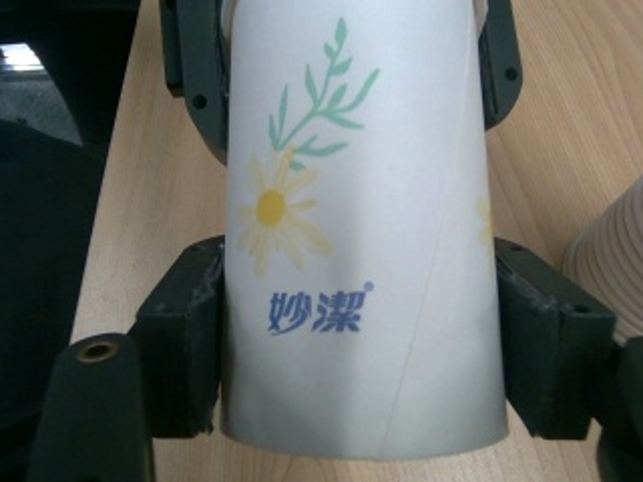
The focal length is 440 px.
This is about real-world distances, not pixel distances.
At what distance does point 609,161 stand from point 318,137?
0.251 m

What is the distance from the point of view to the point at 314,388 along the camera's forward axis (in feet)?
0.219

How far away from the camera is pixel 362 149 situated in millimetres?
69

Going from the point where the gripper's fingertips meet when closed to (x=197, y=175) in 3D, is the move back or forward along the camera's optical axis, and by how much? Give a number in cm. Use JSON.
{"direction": "forward", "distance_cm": 12.9}

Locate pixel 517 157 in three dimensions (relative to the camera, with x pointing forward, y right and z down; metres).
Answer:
(0.255, 0.113, -0.048)

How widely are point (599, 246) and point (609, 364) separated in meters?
0.144

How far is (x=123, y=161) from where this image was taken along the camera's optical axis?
245 millimetres

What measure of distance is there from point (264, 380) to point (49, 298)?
0.212m

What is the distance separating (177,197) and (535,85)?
0.238 m

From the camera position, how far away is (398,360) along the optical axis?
0.219 feet

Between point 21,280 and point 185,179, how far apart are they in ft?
0.348

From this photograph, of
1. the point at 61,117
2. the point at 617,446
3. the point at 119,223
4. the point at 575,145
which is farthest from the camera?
the point at 61,117

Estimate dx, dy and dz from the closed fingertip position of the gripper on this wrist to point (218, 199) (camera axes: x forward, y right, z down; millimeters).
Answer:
(120, -62, -28)

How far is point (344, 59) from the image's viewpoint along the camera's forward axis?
6.9 cm

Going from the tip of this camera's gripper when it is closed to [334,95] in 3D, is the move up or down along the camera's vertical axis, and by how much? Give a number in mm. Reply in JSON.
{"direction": "up", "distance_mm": 30}

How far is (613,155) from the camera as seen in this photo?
0.844 ft

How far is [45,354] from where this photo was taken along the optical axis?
0.216 m

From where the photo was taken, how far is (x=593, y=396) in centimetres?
6.7

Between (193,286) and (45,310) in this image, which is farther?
(45,310)

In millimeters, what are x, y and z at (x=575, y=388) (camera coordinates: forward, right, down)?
(68, 39, 23)

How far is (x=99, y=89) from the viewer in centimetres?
41.4

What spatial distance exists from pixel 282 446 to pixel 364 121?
5.3cm

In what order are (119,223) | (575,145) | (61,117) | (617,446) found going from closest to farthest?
(617,446), (119,223), (575,145), (61,117)

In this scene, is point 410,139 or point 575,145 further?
point 575,145

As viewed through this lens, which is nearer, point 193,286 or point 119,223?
point 193,286

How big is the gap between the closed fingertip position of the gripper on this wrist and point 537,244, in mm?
152

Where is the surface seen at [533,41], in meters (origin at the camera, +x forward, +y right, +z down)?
(0.312, 0.151, -0.143)
